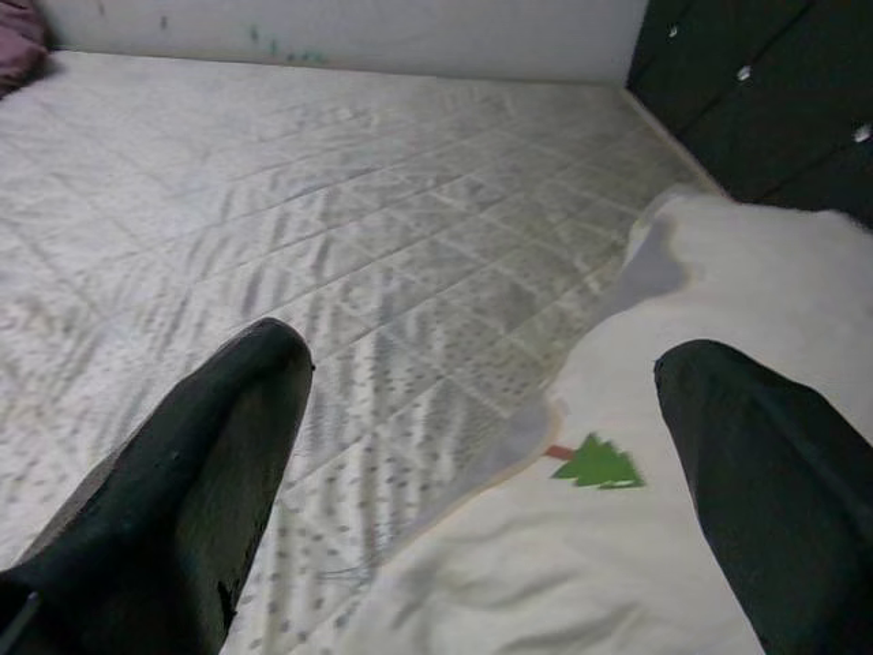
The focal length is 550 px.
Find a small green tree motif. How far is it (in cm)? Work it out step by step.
Position in the image: (596, 463)
Opposite edges: (570, 453), (631, 486)
Apparent span = sqrt((631 - 570)^2 + (486 - 453)^2) = 69 px
Real span ≈ 3.9 cm
Distance from the camera = focal length * real span / apparent span = 550 * 3.9 / 69 = 31.1 cm
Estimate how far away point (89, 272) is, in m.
0.620
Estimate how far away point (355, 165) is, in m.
0.859
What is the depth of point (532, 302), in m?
0.643
